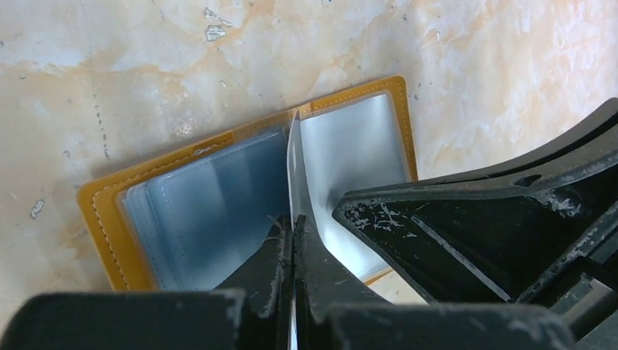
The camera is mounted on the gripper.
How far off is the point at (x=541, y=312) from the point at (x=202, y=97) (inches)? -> 5.3 inches.
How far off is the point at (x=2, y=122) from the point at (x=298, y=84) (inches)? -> 4.3 inches.
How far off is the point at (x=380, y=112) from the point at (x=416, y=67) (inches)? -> 1.7 inches.
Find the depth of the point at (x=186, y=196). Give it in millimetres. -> 145 millimetres.
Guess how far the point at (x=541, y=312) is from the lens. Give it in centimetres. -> 3.5 centimetres.
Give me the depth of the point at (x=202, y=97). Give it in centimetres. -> 14.6 centimetres.
